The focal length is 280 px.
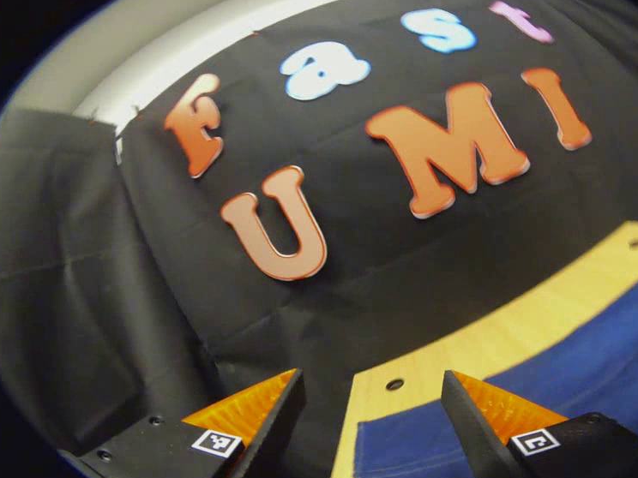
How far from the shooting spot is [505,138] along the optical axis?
0.545 metres

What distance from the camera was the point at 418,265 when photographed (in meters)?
0.689

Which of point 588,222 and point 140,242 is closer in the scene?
point 588,222

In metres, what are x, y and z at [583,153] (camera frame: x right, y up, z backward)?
(0.724, 0.306, -0.469)

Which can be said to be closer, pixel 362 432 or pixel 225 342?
pixel 362 432

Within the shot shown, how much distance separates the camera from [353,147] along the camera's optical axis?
640 millimetres

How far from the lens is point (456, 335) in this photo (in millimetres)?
727

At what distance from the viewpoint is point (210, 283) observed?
0.814 metres

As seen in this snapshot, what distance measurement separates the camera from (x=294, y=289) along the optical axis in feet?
2.582

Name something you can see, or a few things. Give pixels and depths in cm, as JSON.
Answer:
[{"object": "black cloth wall", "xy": [183, 286], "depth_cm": 82.6}, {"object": "jeans", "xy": [560, 388], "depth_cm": 27.4}]

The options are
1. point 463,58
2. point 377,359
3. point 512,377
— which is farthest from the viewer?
point 377,359

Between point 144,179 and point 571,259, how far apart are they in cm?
146.3

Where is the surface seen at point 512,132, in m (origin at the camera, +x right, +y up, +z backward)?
(0.485, 0.336, -0.539)

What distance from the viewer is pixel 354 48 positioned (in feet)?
1.961

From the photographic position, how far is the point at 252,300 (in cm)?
81.2

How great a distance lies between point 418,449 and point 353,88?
3.099ft

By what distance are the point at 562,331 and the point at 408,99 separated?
76.6cm

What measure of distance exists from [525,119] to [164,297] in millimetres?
1239
